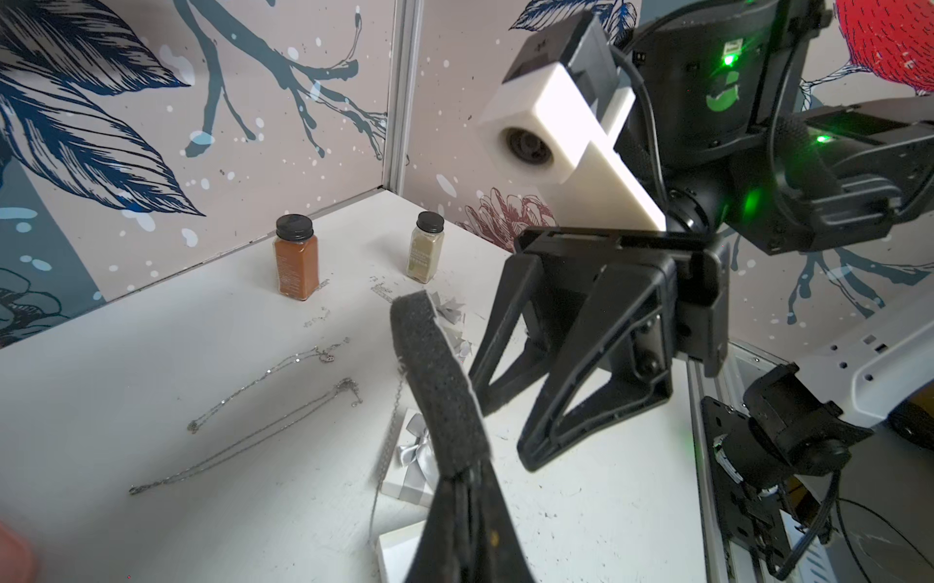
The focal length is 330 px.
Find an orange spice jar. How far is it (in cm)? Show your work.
Pixel: (296, 241)
Endpoints: (294, 214), (297, 299)
Size in pixels = sqrt((297 - 294)^2 + (299 - 214)^2) = 85 px
True size: about 11.0 cm
Distance from the camera = focal length * true size / size in pixels = 330 * 11.0 / 85 = 42.7 cm
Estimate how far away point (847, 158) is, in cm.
17.2
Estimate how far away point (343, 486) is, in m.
0.309
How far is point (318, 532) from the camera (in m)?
0.279
